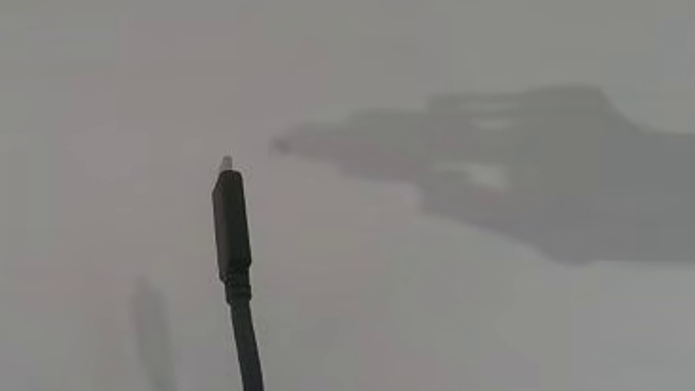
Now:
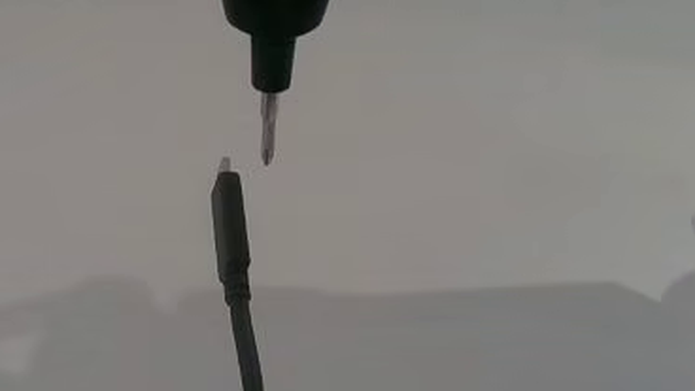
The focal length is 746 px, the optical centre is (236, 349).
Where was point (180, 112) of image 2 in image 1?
[195, 21]
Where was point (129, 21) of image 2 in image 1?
out of view
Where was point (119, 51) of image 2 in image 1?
out of view
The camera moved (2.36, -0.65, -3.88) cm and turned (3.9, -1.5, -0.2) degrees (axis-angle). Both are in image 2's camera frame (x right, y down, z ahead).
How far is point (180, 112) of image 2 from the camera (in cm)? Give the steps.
Same point in image 1: (195, 21)
Lens distortion: small
With the camera's turn undone = (195, 21) rotated by (-3.9, 1.5, 0.2) degrees = (216, 80)
Parallax in x = 216 - 180 = 36 px
Pixels from centre = 216 - 236 = -20 px
Depth = (focal length * move right - pixels from centre * move ahead) / parallax = (746 * 2.36 - (-20) * (-3.88)) / 36 = (1760.56 - 77.6) / 36 = 1682.96 / 36 = 46.7 cm
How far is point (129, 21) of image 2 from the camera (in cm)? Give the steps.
Same point in image 1: out of view, so can't triangulate
Depth by eye ~ 55.5 cm
